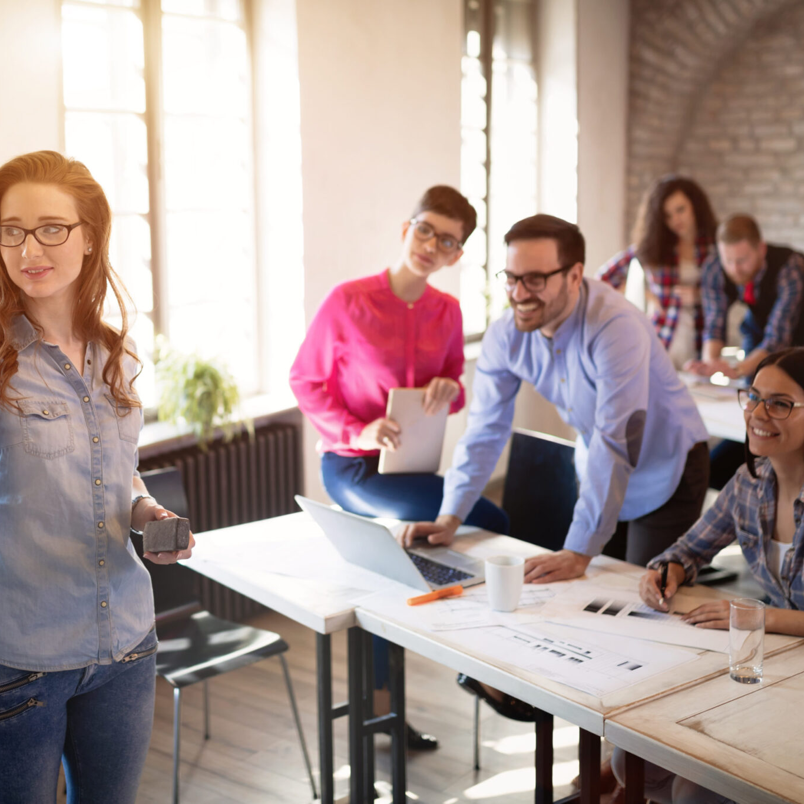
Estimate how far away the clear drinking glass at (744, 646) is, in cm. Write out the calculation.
Edges: (747, 598), (747, 683)
Actual size ~ 14.7 cm
Size in the image = 683 - 598 = 85 px
Focal length ~ 1010 px
Distance = focal length * actual size / size in the image = 1010 * 14.7 / 85 = 174.7 cm
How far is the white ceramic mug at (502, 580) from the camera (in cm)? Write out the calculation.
Edges: (504, 555), (504, 612)
Actual size ~ 11.6 cm
Size in the image = 612 - 555 = 57 px
Distance = focal length * actual size / size in the image = 1010 * 11.6 / 57 = 205.5 cm
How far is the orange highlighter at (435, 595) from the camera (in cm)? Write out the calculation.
Edges: (407, 602), (463, 588)
Actual size ~ 12.7 cm
Size in the image = sqrt((463 - 407)**2 + (602 - 588)**2) = 58 px
Distance = focal length * actual size / size in the image = 1010 * 12.7 / 58 = 221.2 cm
